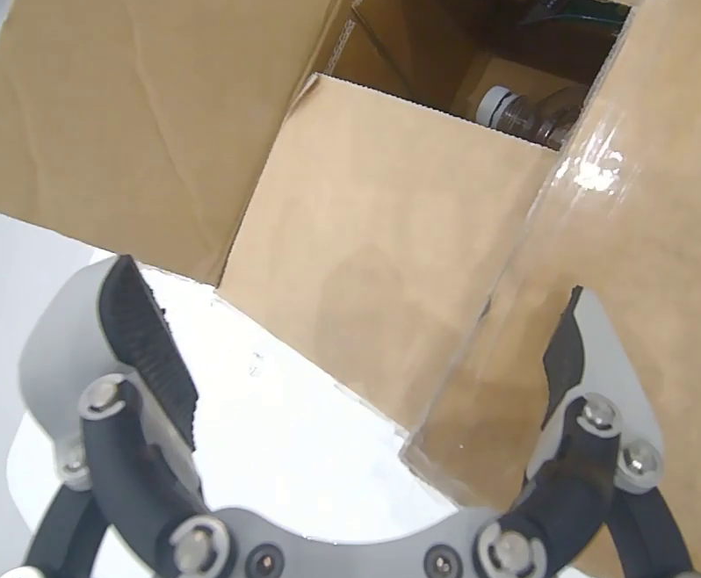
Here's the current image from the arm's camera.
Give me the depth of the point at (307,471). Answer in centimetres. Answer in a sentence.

From the viewpoint of this photo, the point at (307,471) is 37.9 cm away.

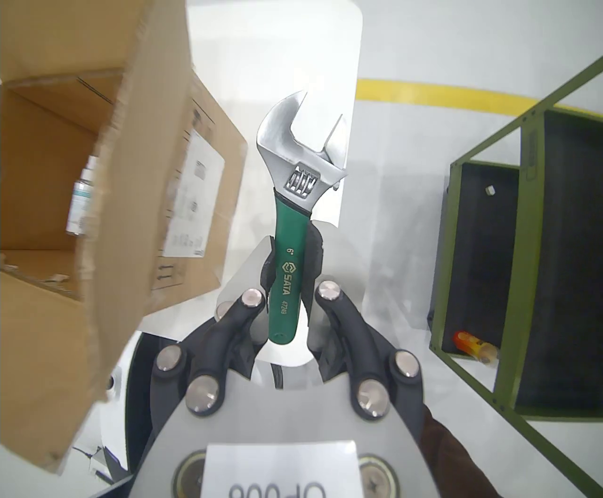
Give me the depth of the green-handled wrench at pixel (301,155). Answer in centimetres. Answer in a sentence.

From the viewpoint of this photo, the green-handled wrench at pixel (301,155) is 10.9 cm away.

